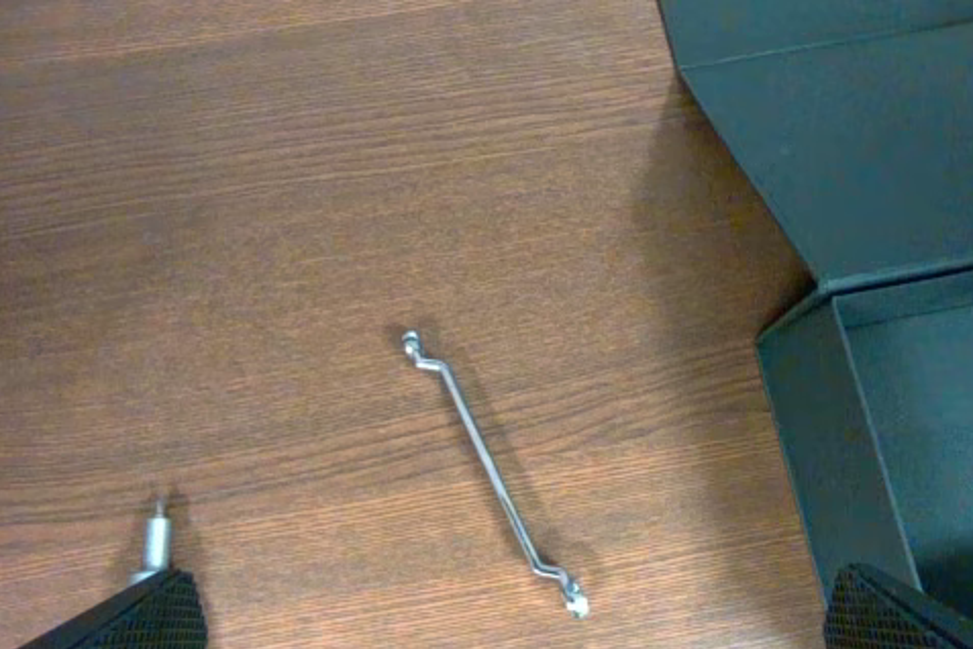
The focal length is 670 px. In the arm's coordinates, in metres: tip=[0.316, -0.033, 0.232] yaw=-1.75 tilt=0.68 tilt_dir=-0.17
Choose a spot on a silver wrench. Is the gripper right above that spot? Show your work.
Silver wrench: at (551, 572)
Spot straight below the gripper: (520, 546)
Gap right in the image ≈ 0.014 m
Gap up in the image ≈ -0.013 m
Image right, in the arm's axes = (cos(yaw), sin(yaw)) = (cos(-1.75), sin(-1.75)) = (-0.178, -0.984)
Image up, in the arm's axes = (-sin(yaw), cos(yaw)) = (0.984, -0.178)
Move = gap right × image right + gap up × image up = 0.014 × (-0.178, -0.984) + (-0.013) × (0.984, -0.178) = (-0.015, -0.011) m
Goal = tip + move = (0.316, -0.033) + (-0.015, -0.011) = (0.301, -0.044) m
Distance to move = √((-0.015)² + (-0.011)²) = 0.019 m
Lined up (within 0.02 m)? 0.019 < 0.02, so yes
